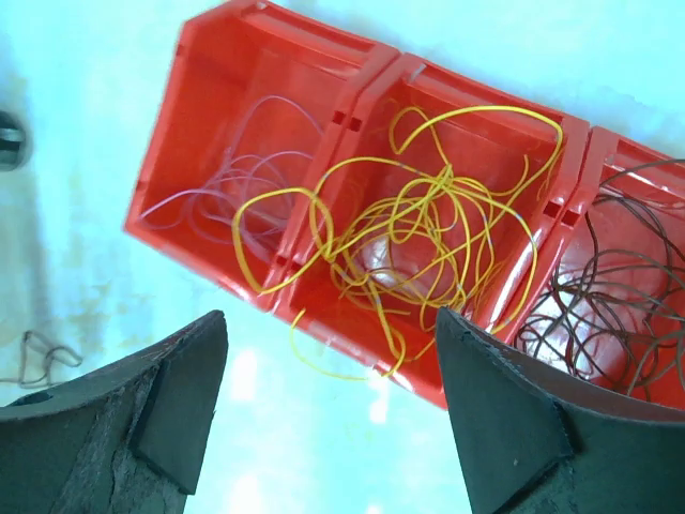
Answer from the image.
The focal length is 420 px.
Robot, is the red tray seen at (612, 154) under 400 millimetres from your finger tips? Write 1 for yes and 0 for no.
1
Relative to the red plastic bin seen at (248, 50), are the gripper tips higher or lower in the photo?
lower
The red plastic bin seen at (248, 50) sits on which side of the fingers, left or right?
left
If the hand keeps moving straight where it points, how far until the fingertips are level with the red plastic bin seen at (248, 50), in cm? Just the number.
23.2
